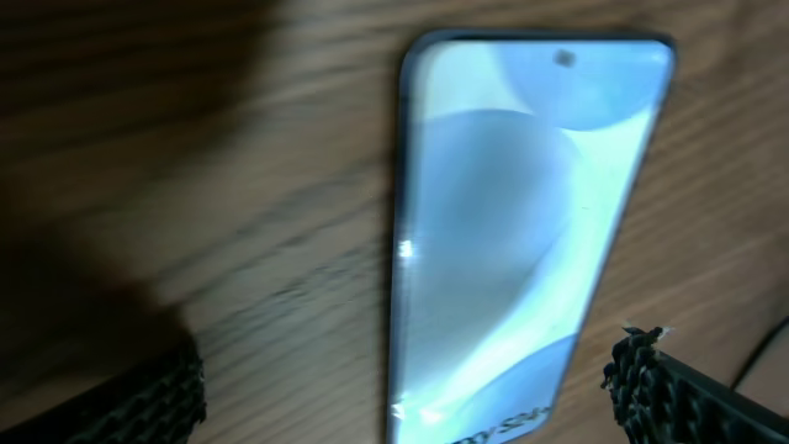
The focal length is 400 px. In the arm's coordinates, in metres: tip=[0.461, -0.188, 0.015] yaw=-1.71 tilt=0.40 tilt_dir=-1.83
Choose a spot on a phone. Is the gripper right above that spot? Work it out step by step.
Phone: at (530, 105)
Where the gripper would land: (364, 312)
Error right in the picture: about 0.038 m
Error up in the picture: about 0.056 m
Picture right, in the arm's axes = (cos(yaw), sin(yaw)) = (cos(-1.71), sin(-1.71)) = (-0.139, -0.990)
Picture up, in the arm's axes = (-sin(yaw), cos(yaw)) = (0.990, -0.139)
Move = error right * picture right + error up * picture up = 0.038 * (-0.139, -0.990) + 0.056 * (0.990, -0.139) = (0.050, -0.045) m
Goal = tip + move = (0.461, -0.188) + (0.050, -0.045) = (0.511, -0.233) m
Length of the move = sqrt(0.050^2 + (-0.045)^2) = 0.067 m
Lined up (within 0.02 m)? 0.067 >= 0.02, so no
